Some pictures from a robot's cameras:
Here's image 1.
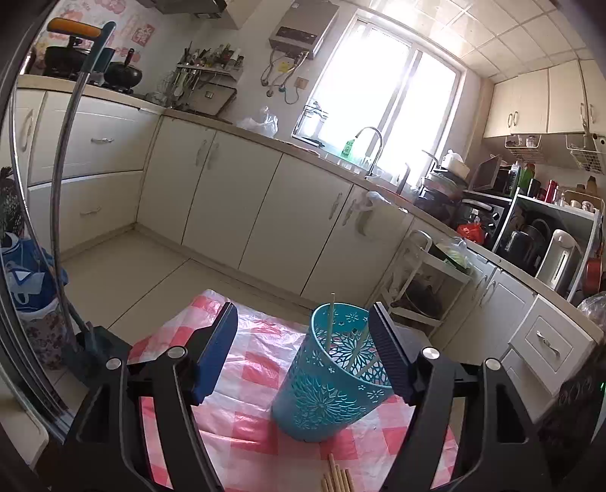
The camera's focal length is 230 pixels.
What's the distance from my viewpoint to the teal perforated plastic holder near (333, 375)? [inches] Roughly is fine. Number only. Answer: 7
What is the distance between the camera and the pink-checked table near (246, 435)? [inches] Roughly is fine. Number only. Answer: 8
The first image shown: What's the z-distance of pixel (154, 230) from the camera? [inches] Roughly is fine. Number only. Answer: 47
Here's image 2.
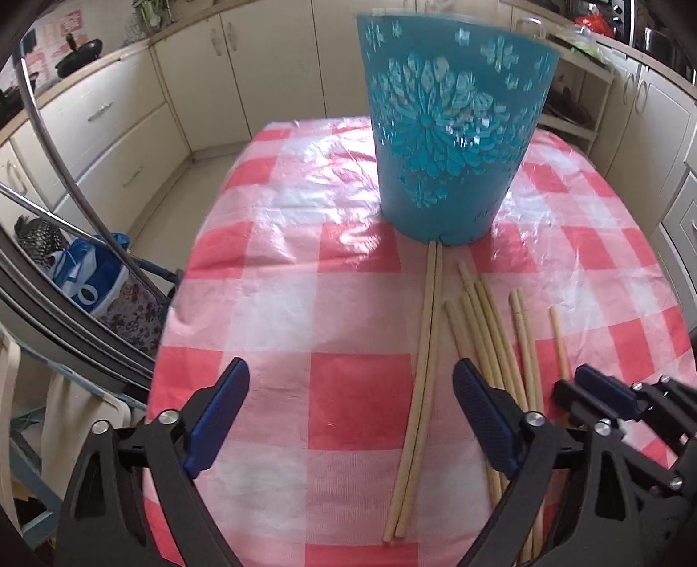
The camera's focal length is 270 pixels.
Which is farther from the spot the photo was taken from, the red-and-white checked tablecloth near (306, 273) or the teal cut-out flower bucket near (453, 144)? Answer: red-and-white checked tablecloth
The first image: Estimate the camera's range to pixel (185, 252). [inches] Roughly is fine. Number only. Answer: 49
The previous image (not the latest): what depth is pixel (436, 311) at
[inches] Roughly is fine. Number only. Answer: 42
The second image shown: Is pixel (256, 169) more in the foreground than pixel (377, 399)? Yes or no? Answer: no
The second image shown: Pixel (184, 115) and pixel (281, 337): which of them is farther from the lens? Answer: pixel (184, 115)
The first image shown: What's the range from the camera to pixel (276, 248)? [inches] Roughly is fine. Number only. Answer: 48
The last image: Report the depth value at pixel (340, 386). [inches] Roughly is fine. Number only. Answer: 6
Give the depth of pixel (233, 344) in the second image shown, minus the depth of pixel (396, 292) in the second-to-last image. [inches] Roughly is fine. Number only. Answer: -37
